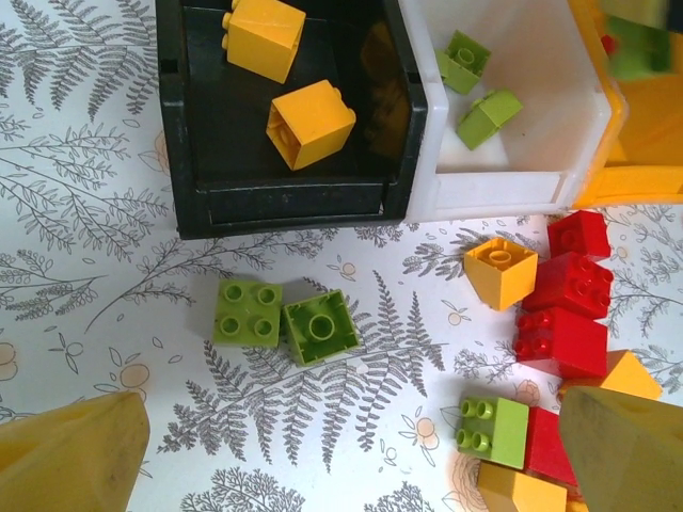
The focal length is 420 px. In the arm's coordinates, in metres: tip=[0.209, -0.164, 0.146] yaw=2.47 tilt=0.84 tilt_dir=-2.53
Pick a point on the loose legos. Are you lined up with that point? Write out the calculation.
Loose legos: at (320, 328)
Spot straight below the gripper: (272, 408)
Gap right in the image ≈ 0.020 m
Gap up in the image ≈ 0.039 m
Image right, in the arm's axes = (cos(yaw), sin(yaw)) = (cos(2.47), sin(2.47)) = (-0.783, 0.622)
Image up, in the arm's axes = (-sin(yaw), cos(yaw)) = (-0.622, -0.783)
Move = gap right · image right + gap up · image up = 0.020 · (-0.783, 0.622) + 0.039 · (-0.622, -0.783) = (-0.040, -0.018) m
New position = tip + move = (0.209, -0.164) + (-0.040, -0.018) = (0.169, -0.182) m
Distance to move = √((-0.040)² + (-0.018)²) = 0.044 m
Lined up (within 0.02 m)? 0.044 ≥ 0.02, so no
